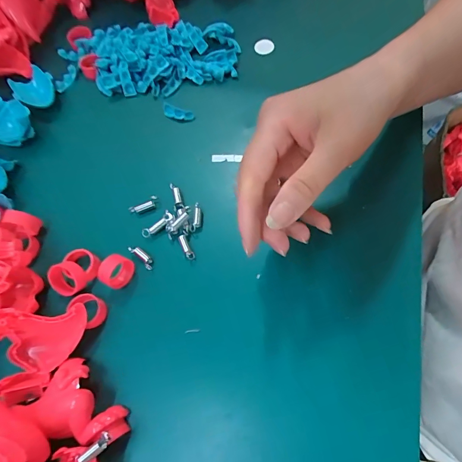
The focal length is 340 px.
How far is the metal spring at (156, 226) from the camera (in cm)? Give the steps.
Opposite edges: (144, 237), (173, 214)
Physical size ≈ 3.1 cm
Size in pixels = √((173 − 144)² + (237 − 214)²) = 37 px
Distance = focal length × physical size ÷ size in pixels = 340 × 3.1 ÷ 37 = 28.5 cm
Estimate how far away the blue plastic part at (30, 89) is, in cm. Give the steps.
Opposite edges: (9, 85), (54, 85)
Physical size ≈ 4.4 cm
Size in pixels = 54 − 9 = 45 px
Distance = focal length × physical size ÷ size in pixels = 340 × 4.4 ÷ 45 = 33.2 cm
